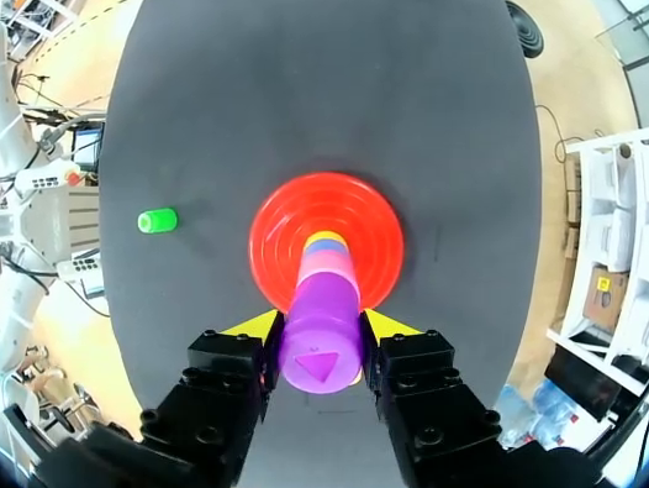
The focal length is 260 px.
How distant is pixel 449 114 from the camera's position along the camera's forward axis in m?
0.266

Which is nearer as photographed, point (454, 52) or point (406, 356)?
point (406, 356)

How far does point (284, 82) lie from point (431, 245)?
0.865 feet

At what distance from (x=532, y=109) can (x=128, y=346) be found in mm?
747

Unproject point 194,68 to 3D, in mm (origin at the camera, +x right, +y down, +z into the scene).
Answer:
(-182, -234, 264)

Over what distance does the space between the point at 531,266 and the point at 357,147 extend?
0.300 metres

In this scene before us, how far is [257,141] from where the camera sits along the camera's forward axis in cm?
27.9

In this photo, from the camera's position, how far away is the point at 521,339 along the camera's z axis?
1.012 ft

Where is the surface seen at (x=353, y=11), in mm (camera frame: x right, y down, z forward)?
(37, -311, 246)

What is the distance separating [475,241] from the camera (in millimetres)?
289

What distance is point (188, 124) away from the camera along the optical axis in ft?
0.907

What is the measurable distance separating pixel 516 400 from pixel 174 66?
6.294 feet

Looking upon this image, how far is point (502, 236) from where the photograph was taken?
11.27 inches

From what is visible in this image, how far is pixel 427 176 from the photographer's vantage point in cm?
27.9

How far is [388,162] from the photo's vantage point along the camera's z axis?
27.9cm

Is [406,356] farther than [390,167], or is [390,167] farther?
[390,167]

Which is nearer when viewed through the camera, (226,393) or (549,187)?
(226,393)

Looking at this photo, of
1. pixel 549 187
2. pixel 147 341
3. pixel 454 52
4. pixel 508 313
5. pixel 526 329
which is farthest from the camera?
pixel 526 329

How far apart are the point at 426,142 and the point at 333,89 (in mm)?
126

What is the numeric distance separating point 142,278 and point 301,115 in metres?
0.313

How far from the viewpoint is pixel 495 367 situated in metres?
0.317

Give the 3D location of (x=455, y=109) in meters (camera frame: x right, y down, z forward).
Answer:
(0.165, -0.165, 0.264)

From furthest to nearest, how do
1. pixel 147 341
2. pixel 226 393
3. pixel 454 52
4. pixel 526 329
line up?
pixel 526 329
pixel 147 341
pixel 454 52
pixel 226 393
